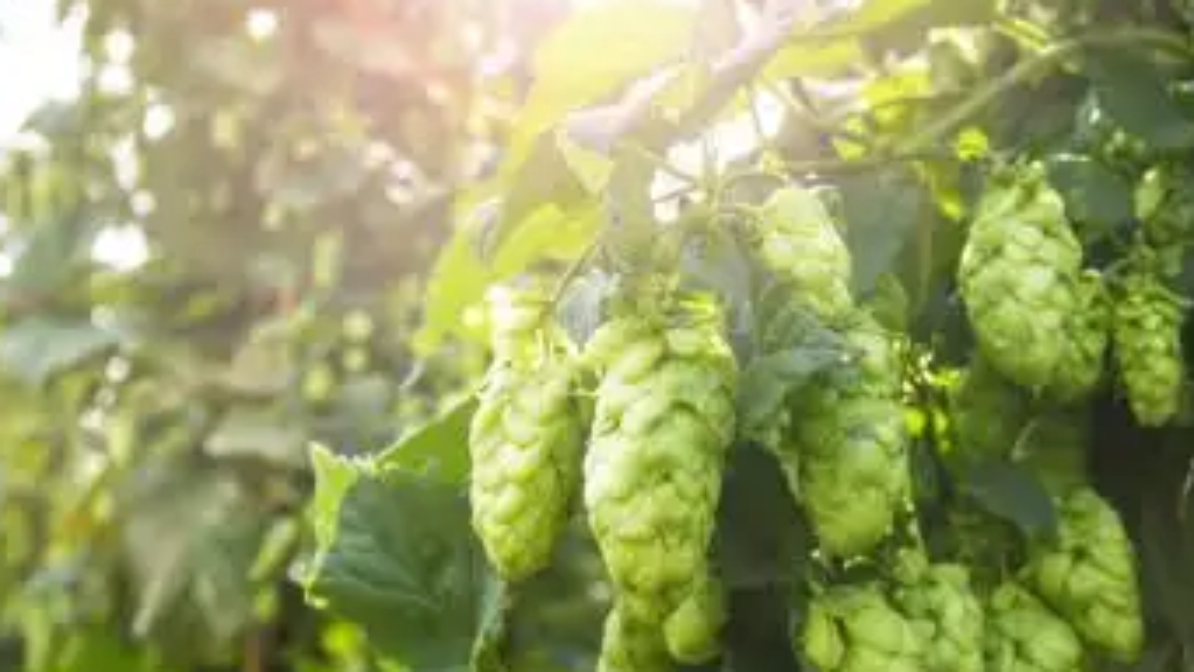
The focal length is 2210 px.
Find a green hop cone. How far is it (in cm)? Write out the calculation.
Pixel: (660, 446)
Endpoints: (649, 614), (674, 302)
Span in the image = √((674 − 649)² + (614 − 302)²) = 313 px
Real span ≈ 5.1 cm
Depth = focal length × real span ÷ span in the image = 2210 × 5.1 ÷ 313 = 36.0 cm
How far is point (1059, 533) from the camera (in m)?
0.441
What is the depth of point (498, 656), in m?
0.441
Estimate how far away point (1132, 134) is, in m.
0.490
